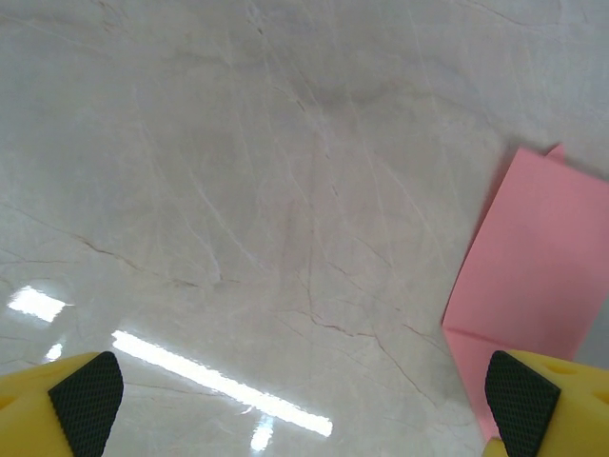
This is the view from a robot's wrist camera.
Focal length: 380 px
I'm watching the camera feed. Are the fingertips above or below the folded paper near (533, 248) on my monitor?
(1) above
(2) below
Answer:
2
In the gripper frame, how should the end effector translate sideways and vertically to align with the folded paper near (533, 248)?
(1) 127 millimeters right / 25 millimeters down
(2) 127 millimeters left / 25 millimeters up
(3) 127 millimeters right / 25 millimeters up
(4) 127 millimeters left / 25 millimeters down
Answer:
1
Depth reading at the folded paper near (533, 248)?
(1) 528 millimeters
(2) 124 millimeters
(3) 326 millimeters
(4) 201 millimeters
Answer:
4
